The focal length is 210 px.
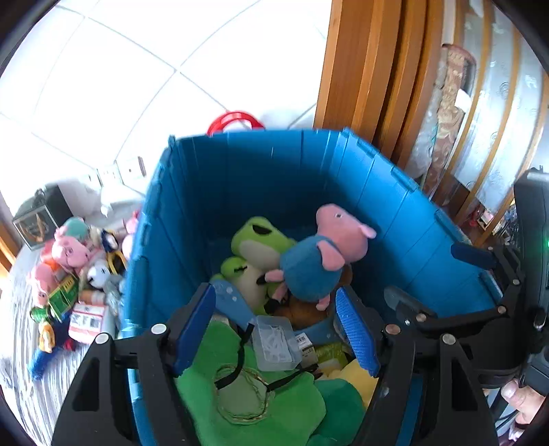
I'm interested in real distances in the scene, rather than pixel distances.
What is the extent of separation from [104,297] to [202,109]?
0.588 meters

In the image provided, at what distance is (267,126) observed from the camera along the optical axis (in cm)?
65.8

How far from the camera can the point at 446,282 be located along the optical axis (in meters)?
0.231

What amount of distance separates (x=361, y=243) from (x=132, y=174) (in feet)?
2.390

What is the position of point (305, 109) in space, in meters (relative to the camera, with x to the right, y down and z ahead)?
(0.112, -0.424, 0.651)

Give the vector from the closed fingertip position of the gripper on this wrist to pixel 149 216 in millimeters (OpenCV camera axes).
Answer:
(-132, -50, 68)

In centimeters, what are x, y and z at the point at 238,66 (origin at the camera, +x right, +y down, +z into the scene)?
(-10.4, -48.9, 48.4)

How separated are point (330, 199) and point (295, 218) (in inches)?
4.79

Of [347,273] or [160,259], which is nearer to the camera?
[160,259]

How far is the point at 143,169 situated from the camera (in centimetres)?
60.5

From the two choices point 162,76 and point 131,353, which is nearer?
point 131,353

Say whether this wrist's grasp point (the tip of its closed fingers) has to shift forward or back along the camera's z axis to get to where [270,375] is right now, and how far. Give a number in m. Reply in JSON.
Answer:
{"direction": "forward", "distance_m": 0.089}

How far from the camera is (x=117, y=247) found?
0.458 meters

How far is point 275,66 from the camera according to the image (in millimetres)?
511

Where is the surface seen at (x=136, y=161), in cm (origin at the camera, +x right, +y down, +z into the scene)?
(-46.5, -23.2, 57.5)

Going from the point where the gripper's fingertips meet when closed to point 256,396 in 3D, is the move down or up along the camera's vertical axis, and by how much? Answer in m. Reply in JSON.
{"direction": "down", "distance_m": 0.152}

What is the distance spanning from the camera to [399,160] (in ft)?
2.450

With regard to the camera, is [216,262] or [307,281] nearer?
[307,281]

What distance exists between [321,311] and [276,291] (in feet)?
0.288

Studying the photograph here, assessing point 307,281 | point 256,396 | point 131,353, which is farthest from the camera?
point 307,281

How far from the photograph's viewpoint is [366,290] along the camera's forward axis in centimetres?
41.4

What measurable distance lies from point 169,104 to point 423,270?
2.450ft

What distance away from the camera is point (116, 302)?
0.341 metres

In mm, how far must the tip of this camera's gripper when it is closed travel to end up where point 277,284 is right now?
241

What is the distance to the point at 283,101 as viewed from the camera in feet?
1.998

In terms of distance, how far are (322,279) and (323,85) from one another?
1.901ft

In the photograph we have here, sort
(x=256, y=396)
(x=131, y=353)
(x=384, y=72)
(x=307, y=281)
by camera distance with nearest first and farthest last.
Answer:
(x=131, y=353), (x=256, y=396), (x=307, y=281), (x=384, y=72)
